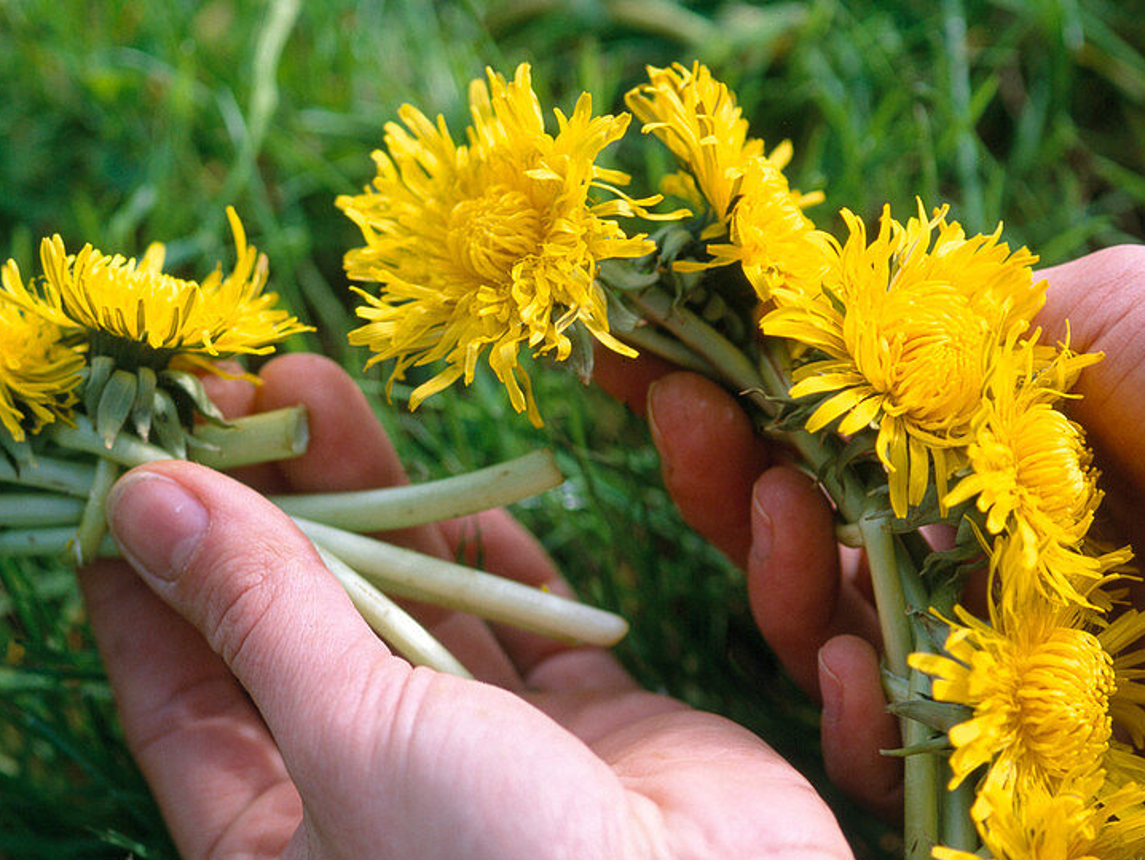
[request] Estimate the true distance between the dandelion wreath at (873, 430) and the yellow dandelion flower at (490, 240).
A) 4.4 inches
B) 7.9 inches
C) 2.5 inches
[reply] C)
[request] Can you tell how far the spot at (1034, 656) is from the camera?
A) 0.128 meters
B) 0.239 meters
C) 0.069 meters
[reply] B)
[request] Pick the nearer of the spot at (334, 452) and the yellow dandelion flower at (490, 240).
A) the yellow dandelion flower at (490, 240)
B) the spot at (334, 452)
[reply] A)
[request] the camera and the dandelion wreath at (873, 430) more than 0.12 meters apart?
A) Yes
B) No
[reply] A)
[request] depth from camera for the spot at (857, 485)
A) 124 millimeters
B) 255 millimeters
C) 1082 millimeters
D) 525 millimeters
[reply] B)
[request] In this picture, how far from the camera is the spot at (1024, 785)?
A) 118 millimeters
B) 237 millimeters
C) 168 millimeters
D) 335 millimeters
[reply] B)
